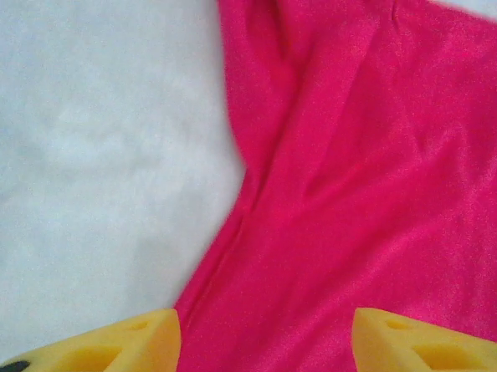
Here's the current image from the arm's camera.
the red cloth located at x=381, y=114 offset left or right of the gripper (centimeters; count right as positive):
8
the red cloth ahead of fingertips along the tool axis (centimeters):
17
